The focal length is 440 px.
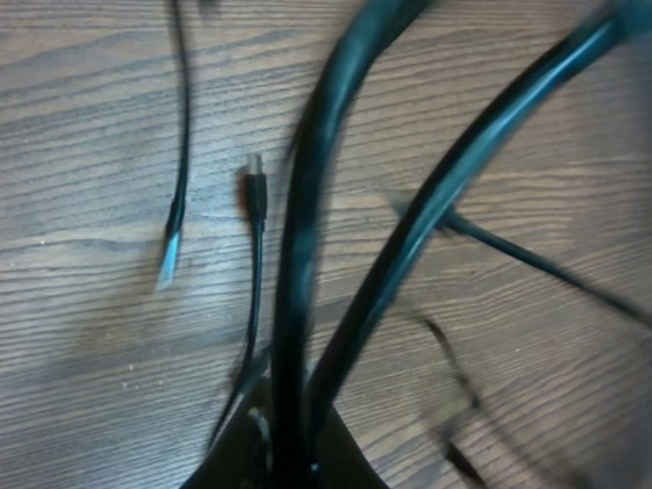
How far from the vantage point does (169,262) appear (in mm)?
265

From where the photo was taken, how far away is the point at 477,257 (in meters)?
0.35

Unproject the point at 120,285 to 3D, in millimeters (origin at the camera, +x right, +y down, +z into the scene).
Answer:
(-122, 25, 253)

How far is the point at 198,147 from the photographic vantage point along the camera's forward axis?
0.911ft

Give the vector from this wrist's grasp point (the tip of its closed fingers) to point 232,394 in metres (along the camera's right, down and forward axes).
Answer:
(-0.051, 0.060, 0.178)

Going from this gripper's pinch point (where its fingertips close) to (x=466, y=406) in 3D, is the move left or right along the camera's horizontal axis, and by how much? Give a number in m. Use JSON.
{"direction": "right", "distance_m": 0.112}

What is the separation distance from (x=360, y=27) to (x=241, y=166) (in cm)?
14.3

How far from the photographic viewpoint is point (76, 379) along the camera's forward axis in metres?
0.24

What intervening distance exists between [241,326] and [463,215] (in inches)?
7.53

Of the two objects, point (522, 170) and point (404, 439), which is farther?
point (522, 170)

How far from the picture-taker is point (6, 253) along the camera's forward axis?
0.23 meters

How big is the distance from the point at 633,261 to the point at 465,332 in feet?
0.64

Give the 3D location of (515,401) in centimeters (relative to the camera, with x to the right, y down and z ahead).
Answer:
(14.7, 12.3, 35.4)

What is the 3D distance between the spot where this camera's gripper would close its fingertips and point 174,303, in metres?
0.19

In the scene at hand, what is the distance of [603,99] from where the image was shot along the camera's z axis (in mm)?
420

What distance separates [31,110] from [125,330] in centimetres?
13.9

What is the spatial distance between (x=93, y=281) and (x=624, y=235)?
17.25 inches

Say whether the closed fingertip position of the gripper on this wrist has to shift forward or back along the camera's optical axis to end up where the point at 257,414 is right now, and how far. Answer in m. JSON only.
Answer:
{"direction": "back", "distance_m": 0.021}

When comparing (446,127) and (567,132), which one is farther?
(567,132)

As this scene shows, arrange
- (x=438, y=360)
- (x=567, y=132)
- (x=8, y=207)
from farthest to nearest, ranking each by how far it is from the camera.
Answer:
(x=567, y=132) → (x=438, y=360) → (x=8, y=207)

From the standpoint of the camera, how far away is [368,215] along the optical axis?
0.32 m

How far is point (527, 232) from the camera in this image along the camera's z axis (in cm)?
37.3

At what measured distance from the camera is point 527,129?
382mm

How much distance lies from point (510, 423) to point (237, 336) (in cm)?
22.7

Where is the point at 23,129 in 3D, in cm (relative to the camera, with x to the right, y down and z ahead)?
(-17.4, -6.6, 24.0)

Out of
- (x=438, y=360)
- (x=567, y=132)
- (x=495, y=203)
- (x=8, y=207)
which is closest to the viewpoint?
(x=8, y=207)
